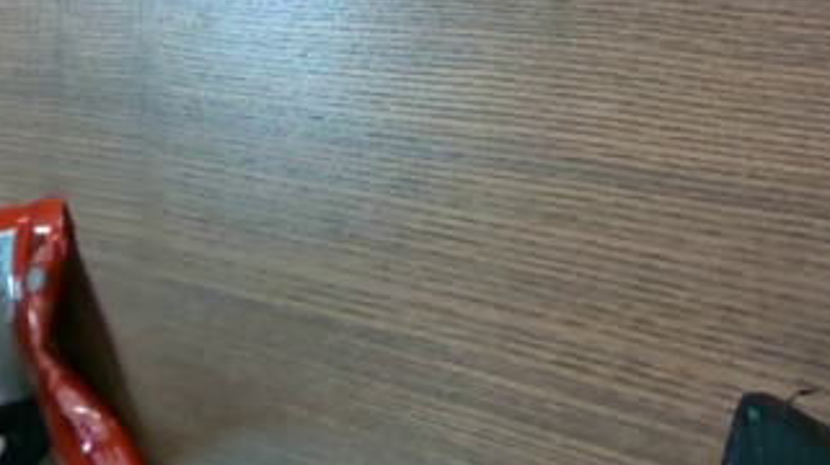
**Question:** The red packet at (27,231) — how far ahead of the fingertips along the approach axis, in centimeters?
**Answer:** 18.0

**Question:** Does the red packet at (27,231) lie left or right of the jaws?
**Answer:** left

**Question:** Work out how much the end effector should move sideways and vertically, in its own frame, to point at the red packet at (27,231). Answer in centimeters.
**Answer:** 10.4 to the left and 8.5 down

